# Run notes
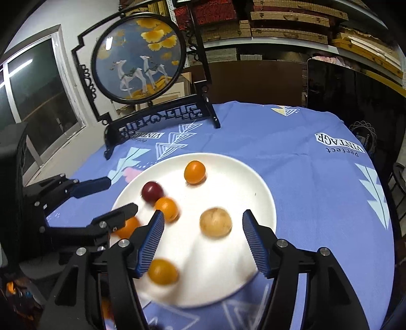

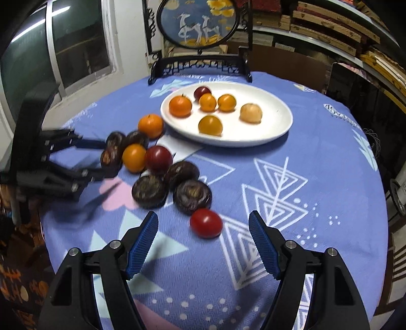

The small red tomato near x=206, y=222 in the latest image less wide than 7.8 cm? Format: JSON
{"value": true}
